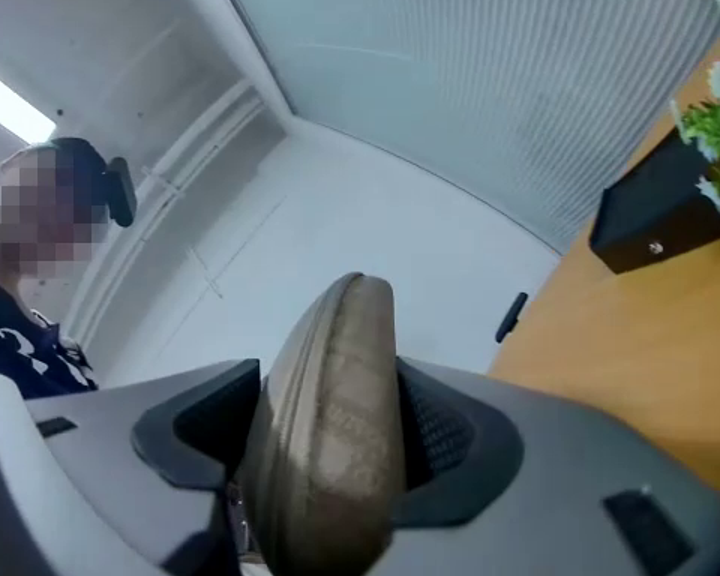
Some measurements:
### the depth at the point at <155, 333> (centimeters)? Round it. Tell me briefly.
I'd say 150 centimeters.

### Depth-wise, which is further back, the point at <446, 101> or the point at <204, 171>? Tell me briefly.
The farther one is the point at <204, 171>.

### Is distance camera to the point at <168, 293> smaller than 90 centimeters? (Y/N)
N.

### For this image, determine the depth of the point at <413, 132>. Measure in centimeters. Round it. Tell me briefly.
I'd say 89 centimeters.

